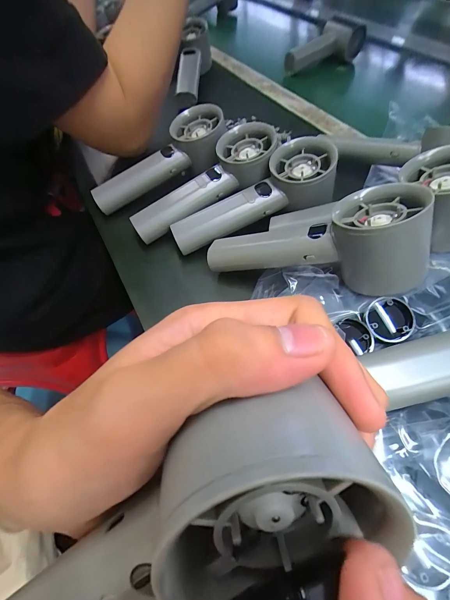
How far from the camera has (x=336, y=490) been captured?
0.068m

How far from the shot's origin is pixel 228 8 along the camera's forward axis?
70.9 centimetres

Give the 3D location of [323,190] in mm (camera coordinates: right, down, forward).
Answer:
(89, -99, 265)

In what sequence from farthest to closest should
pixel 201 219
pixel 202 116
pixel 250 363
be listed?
pixel 202 116
pixel 201 219
pixel 250 363

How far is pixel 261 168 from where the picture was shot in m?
0.271

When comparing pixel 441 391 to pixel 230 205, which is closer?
pixel 441 391

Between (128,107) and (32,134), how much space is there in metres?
0.099

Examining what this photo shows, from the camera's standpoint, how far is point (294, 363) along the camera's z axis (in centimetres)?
7.1

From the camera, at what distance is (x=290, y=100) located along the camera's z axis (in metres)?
0.436

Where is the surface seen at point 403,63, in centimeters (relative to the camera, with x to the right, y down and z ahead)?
(60.0, -79.4, 98.4)

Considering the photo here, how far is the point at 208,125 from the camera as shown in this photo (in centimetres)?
31.3

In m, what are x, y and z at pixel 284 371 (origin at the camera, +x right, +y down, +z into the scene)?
(0.014, 0.017, 0.070)

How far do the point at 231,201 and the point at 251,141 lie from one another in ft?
0.230

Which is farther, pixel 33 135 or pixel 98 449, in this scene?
pixel 33 135

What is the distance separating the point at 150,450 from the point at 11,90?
31.5 centimetres

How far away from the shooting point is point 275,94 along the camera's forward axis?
0.438m

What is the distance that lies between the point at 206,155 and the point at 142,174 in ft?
0.236

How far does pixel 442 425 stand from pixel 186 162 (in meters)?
0.311

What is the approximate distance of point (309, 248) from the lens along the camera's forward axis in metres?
0.213

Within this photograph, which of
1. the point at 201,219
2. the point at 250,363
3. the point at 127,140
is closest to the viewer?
the point at 250,363

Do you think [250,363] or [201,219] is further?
[201,219]

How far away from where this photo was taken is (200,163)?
0.316 metres

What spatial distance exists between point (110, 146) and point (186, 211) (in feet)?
0.499
